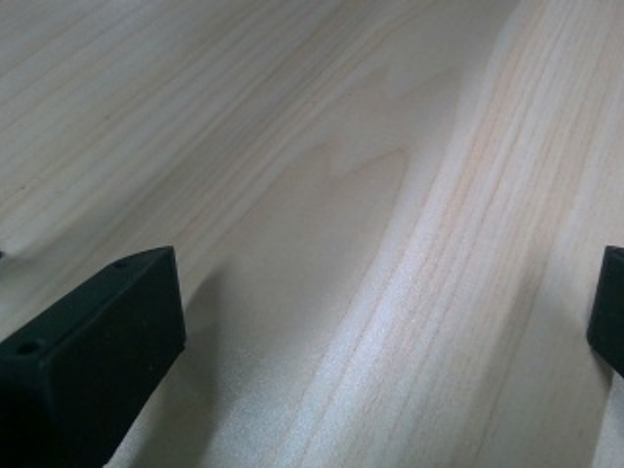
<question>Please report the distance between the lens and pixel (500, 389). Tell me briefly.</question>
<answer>12.2 cm from the camera.</answer>
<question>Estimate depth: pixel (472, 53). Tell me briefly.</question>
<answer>Looks like 19.9 cm.</answer>
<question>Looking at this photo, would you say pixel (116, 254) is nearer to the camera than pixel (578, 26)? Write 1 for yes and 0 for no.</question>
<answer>1</answer>
